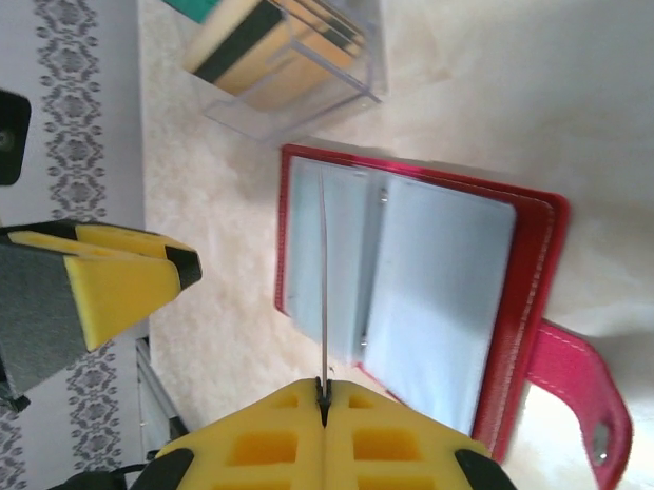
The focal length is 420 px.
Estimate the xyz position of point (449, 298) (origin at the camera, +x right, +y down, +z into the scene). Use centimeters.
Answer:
(4.5, 2.0, 15.3)

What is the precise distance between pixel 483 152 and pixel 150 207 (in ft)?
1.584

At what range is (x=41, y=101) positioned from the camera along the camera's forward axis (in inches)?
21.52

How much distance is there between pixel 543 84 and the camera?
12.9cm

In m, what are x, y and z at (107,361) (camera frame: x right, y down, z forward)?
(-0.355, 0.189, 0.662)

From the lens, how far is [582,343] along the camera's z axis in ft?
0.408

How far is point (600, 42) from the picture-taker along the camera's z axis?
0.380ft

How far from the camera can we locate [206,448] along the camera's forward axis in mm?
64

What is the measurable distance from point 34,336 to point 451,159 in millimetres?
166

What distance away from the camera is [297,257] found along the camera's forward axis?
9.11 inches

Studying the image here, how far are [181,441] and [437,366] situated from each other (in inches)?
4.56

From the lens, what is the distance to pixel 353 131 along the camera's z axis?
0.203 meters

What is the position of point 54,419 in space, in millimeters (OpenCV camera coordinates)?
(-422, 271, 630)

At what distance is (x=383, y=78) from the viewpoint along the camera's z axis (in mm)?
184

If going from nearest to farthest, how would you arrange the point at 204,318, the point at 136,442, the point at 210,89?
the point at 210,89, the point at 204,318, the point at 136,442

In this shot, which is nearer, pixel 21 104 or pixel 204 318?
pixel 21 104

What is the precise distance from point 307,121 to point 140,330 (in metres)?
0.579

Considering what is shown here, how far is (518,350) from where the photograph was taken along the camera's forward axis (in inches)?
5.41

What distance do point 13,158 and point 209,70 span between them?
104 mm

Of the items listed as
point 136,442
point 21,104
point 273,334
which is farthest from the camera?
point 136,442

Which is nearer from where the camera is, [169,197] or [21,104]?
[21,104]

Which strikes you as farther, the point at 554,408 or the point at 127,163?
the point at 127,163

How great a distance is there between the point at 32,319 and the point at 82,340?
1.9 centimetres
